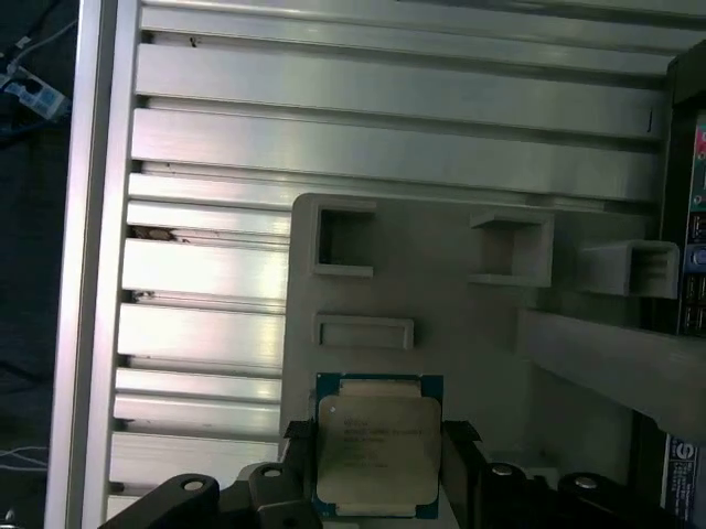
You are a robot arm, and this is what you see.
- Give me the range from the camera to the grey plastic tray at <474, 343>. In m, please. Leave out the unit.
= 0.265
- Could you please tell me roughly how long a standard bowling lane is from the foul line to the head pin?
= A standard bowling lane is about 18.3 metres (60 feet) from the foul line to the head pin.
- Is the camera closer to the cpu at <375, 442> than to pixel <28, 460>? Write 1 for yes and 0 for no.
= 1
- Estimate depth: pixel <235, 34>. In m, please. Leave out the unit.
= 0.265
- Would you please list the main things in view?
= Processor chip, black gripper fingers, grey plastic fixture, metal slats, cables, ports
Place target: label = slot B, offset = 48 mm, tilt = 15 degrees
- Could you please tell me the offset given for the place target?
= The offset given for the place target is 48 mm.
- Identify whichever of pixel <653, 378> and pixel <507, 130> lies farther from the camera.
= pixel <507, 130>
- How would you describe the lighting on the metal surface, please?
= Uneven, with bright glare on the left
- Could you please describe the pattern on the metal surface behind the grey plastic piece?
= Parallel slats with dark grooves
